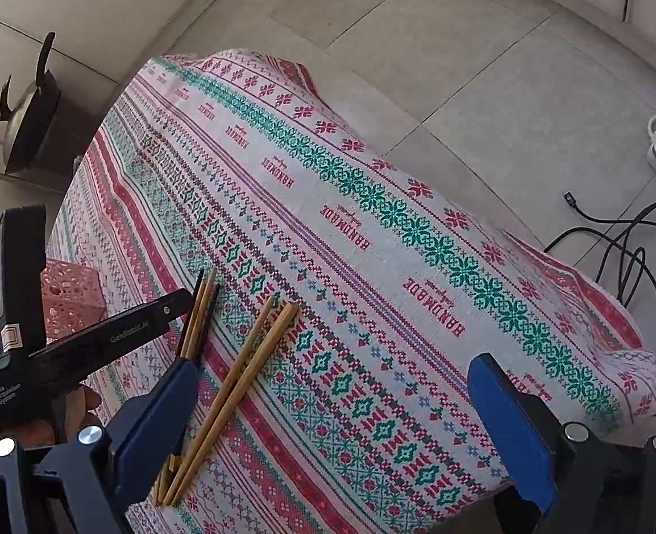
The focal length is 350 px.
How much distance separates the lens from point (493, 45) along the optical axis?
0.439m

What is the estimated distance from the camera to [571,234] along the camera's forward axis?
1.169 ft

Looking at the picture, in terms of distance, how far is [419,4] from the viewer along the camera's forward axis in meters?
0.520

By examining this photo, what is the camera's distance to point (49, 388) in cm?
12.9

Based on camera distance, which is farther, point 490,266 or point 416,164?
point 416,164

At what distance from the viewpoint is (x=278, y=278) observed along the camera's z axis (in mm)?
228

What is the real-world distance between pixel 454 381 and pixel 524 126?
1.334ft

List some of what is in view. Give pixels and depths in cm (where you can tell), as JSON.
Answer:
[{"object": "cloth-covered table", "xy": [397, 242], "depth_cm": 19.1}, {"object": "chopsticks", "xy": [227, 385], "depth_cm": 23.0}, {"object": "pink holder", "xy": [70, 296], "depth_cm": 31.3}, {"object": "pan", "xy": [33, 128]}]

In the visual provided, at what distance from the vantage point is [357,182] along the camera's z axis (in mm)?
208

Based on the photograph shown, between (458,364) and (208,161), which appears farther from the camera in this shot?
(208,161)

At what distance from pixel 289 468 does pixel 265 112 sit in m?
0.268

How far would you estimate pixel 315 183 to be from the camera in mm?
221

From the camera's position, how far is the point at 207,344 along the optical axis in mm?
252

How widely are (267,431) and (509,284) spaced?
0.174 metres

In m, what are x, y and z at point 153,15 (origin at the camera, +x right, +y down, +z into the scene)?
(-0.583, -0.828, 0.828)

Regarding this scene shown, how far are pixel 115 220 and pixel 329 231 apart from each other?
0.305 m

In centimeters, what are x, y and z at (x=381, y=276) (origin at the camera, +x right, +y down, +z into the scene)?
(2.9, 0.5, 19.3)

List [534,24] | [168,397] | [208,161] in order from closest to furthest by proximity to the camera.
[168,397] < [208,161] < [534,24]
